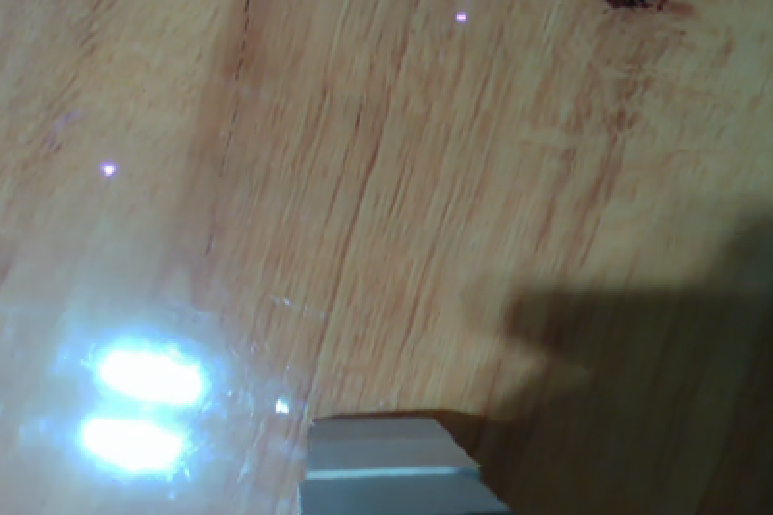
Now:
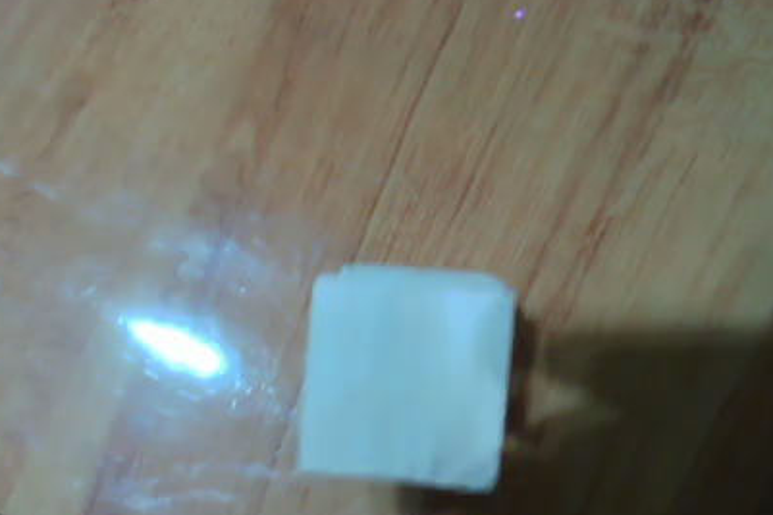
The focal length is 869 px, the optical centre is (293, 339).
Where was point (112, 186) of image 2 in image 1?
[47, 352]
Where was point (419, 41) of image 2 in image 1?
[345, 170]
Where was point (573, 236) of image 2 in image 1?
[526, 349]
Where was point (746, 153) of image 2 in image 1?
[687, 246]
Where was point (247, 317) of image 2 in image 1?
[204, 472]
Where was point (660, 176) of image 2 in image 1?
[604, 279]
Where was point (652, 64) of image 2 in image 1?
[582, 168]
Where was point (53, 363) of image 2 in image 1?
out of view
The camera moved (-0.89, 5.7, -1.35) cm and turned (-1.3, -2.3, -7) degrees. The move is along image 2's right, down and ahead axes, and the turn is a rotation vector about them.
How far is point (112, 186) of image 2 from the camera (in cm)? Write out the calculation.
In image 1: (47, 352)
Lens distortion: small
With the camera's turn undone = (47, 352) rotated by (1.3, 2.3, 7) degrees = (86, 305)
Disparity in y = 305 − 186 = 119 px
Pixels from centre = 305 − 339 = -34 px
Depth = (focal length × move down − pixels from centre × move ahead) / disparity = (869 × 5.7 − (-34) × (-1.35)) / 119 = (4953.3 − 45.9) / 119 = 4907.4 / 119 = 41.2 cm
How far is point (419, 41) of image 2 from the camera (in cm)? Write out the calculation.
In image 1: (345, 170)
Lens distortion: small
With the camera's turn undone = (345, 170) rotated by (1.3, 2.3, 7) degrees = (402, 159)
Disparity in y = 159 − 41 = 118 px
Pixels from centre = 159 − 339 = -180 px
Depth = (focal length × move down − pixels from centre × move ahead) / disparity = (869 × 5.7 − (-180) × (-1.35)) / 118 = (4953.3 − 243) / 118 = 4710.3 / 118 = 39.9 cm
